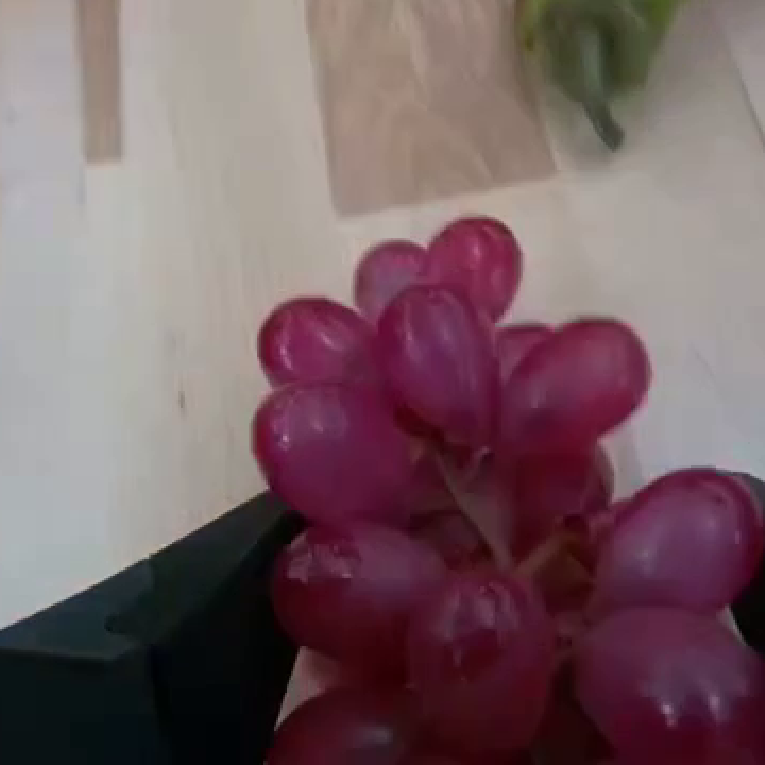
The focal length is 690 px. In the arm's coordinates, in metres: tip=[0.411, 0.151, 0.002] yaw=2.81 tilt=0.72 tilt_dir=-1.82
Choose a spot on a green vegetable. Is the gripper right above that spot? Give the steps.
Green vegetable: at (593, 39)
Spot straight below the gripper: (516, 503)
Gap right in the image ≈ 0.018 m
Gap up in the image ≈ 0.090 m
Image right, in the arm's axes = (cos(yaw), sin(yaw)) = (cos(2.81), sin(2.81)) = (-0.946, 0.326)
Image up, in the arm's axes = (-sin(yaw), cos(yaw)) = (-0.326, -0.946)
Move = gap right · image right + gap up · image up = 0.018 · (-0.946, 0.326) + 0.090 · (-0.326, -0.946) = (-0.046, -0.079) m
Goal = tip + move = (0.411, 0.151) + (-0.046, -0.079) = (0.365, 0.072) m
Length of the move = √((-0.046)² + (-0.079)²) = 0.091 m
Lined up (within 0.02 m)? 0.091 ≥ 0.02, so no
